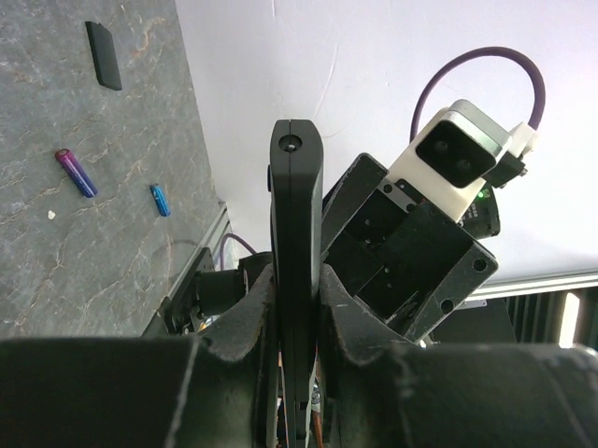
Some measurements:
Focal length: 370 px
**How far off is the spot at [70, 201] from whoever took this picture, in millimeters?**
283

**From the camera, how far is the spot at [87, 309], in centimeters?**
28.8

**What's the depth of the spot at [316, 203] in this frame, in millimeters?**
86

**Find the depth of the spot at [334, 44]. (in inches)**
27.1

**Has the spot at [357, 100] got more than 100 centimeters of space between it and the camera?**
Nope.

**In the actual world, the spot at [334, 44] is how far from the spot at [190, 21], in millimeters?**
266

